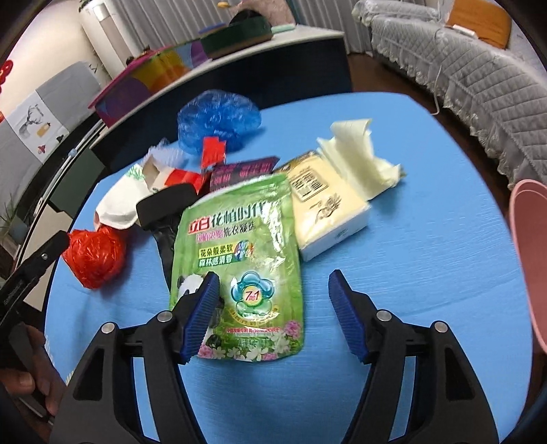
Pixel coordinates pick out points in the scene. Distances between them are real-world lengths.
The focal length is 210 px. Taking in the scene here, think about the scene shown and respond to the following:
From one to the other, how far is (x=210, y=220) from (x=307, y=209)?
68 millimetres

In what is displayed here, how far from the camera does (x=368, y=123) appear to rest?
0.426 ft

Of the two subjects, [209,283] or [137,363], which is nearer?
[209,283]

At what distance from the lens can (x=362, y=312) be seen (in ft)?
0.25

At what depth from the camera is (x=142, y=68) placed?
243mm

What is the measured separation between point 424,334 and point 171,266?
16.7 centimetres

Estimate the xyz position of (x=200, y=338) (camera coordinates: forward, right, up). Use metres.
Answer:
(0.080, -0.033, -0.052)

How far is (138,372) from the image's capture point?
119 millimetres

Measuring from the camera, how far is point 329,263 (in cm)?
13.3

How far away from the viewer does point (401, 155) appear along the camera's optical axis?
0.17 m

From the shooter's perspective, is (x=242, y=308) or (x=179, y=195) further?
(x=179, y=195)

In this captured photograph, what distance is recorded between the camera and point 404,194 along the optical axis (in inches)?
5.60

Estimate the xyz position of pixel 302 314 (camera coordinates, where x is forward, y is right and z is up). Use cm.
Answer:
(11.0, 1.6, -5.1)

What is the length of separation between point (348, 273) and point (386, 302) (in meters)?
0.03

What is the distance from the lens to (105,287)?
188mm

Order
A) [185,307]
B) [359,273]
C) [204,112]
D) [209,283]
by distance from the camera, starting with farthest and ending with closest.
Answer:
[204,112]
[359,273]
[209,283]
[185,307]

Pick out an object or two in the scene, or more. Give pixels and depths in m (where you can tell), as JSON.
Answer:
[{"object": "blue plastic bag", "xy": [218, 115], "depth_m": 0.220}, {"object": "green detergent pouch", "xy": [239, 259], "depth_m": 0.124}, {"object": "yellow tissue pack", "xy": [328, 208], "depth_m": 0.126}, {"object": "dark wrapper", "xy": [239, 170], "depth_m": 0.161}, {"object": "grey covered sofa", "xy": [479, 79]}]

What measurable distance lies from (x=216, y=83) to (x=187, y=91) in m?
0.05
